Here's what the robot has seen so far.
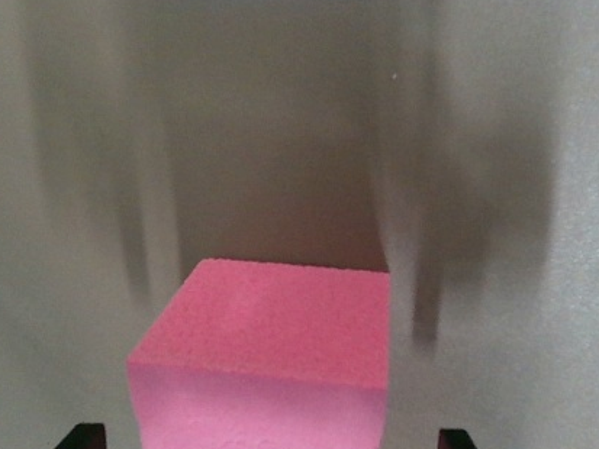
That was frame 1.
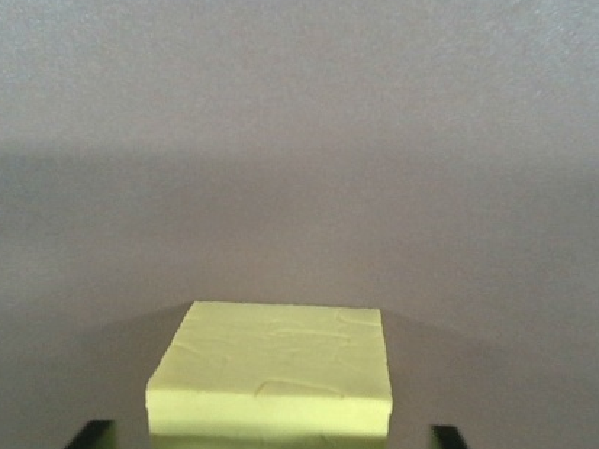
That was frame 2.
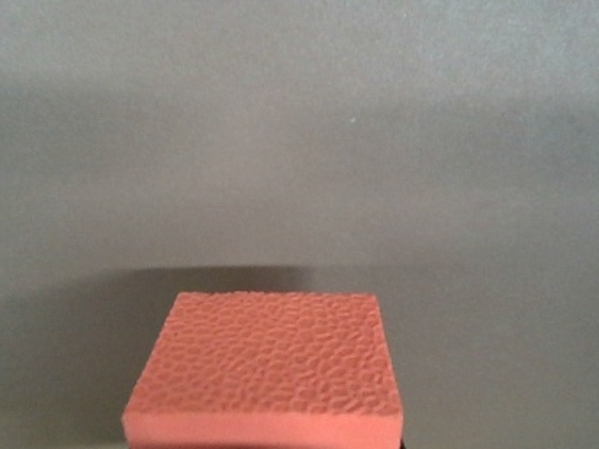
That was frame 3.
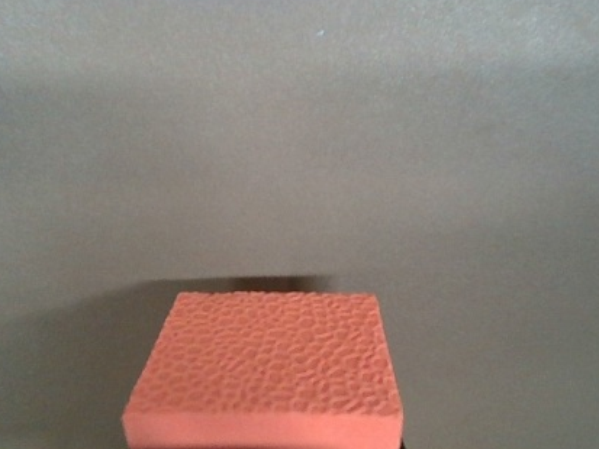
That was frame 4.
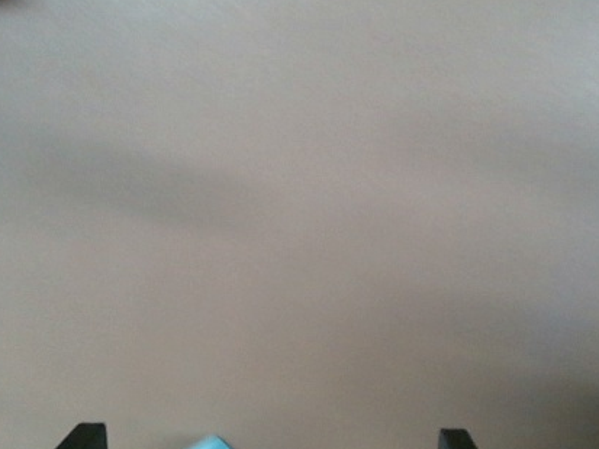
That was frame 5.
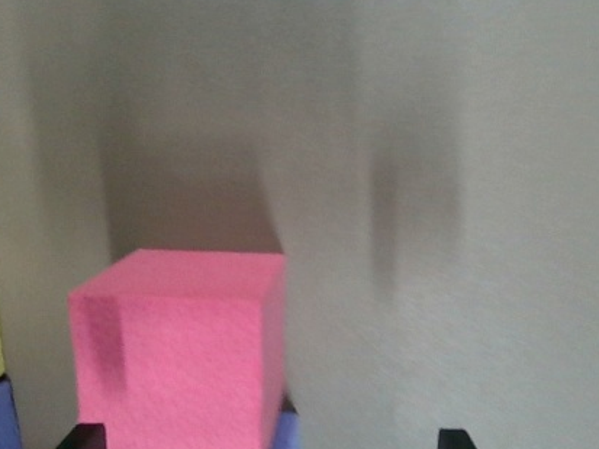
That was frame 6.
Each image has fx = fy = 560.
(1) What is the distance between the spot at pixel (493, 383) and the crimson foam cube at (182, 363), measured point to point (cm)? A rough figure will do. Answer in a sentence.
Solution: It's about 13 centimeters.
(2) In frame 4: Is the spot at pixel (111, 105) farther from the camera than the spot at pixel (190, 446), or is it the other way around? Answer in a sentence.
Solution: I'd go with the spot at pixel (111, 105).
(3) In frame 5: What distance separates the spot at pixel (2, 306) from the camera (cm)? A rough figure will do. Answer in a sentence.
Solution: It's 40 centimeters away.
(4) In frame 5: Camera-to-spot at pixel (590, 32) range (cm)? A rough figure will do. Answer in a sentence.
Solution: It's roughly 29 centimeters from the lens.
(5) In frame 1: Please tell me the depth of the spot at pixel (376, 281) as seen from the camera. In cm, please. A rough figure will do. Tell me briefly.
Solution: About 16 centimeters.
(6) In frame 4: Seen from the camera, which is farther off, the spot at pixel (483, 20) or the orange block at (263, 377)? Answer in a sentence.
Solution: I think the spot at pixel (483, 20).
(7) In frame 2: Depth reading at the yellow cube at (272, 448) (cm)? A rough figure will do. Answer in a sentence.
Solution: The camera is 14 centimeters from the yellow cube at (272, 448).
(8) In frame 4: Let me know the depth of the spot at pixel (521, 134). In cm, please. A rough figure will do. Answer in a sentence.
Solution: That's 19 centimeters.
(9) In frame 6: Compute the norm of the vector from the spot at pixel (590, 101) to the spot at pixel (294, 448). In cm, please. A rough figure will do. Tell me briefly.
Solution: roughly 17 centimeters
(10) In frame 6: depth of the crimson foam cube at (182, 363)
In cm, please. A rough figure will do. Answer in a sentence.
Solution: The camera is 16 centimeters from the crimson foam cube at (182, 363).
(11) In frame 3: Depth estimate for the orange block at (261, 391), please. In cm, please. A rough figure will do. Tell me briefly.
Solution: Around 12 centimeters.
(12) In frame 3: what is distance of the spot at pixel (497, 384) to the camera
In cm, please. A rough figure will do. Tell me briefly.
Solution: About 23 centimeters from the camera.
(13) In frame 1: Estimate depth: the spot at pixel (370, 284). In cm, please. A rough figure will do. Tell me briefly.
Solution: Close to 16 centimeters.
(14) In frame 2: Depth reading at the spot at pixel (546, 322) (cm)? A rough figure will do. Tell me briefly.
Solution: About 19 centimeters.
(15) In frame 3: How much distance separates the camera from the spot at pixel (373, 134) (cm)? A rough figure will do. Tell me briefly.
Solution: 20 centimeters, roughly.
